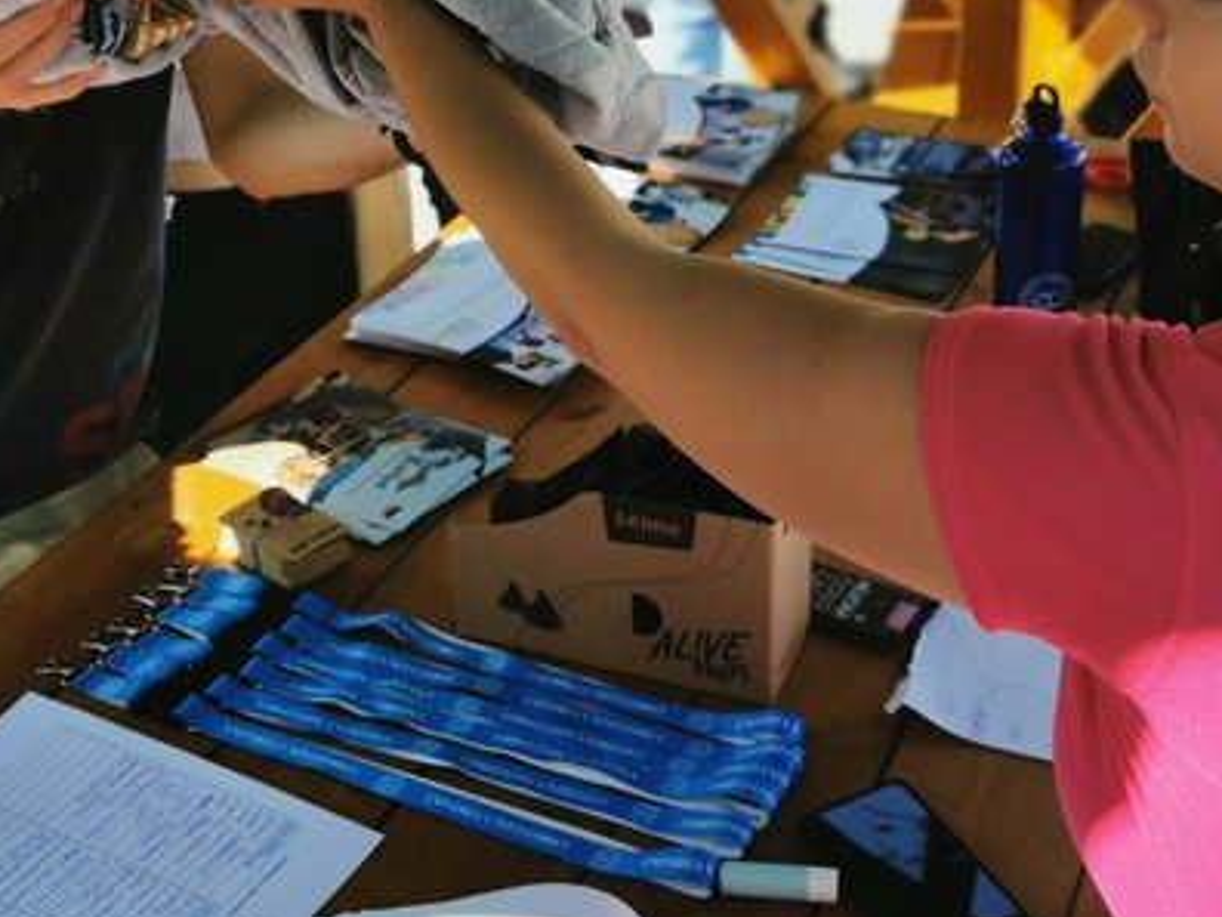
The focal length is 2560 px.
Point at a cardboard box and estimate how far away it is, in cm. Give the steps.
Pixel: (640, 591)
Opposite edges: (452, 563), (810, 612)
Size in the image = sqrt((810 - 452)^2 + (612 - 563)^2) = 361 px
Real size: about 23.4 cm
Depth = focal length * real size / size in the image = 2560 * 23.4 / 361 = 165.9 cm
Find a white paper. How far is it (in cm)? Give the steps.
Pixel: (982, 683)
Opposite edges: (914, 649), (1050, 717)
Size in the image = sqrt((1050 - 914)^2 + (717 - 649)^2) = 152 px
Real size: about 9.9 cm
Depth = focal length * real size / size in the image = 2560 * 9.9 / 152 = 166.7 cm
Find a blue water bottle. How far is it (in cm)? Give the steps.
Pixel: (1041, 208)
Opposite edges: (1035, 304), (1047, 84)
Size in the image = sqrt((1047 - 1035)^2 + (304 - 84)^2) = 220 px
Real size: about 18.0 cm
Depth = focal length * real size / size in the image = 2560 * 18.0 / 220 = 209.5 cm
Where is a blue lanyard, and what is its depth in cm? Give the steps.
Pixel: (461, 807)
Opposite edges: (177, 714), (714, 887)
Size in the image = sqrt((714 - 177)^2 + (887 - 714)^2) = 564 px
Real size: about 34.0 cm
Depth = focal length * real size / size in the image = 2560 * 34.0 / 564 = 154.3 cm
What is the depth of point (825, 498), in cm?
125.4
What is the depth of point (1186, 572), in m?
1.19
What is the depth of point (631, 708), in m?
1.65
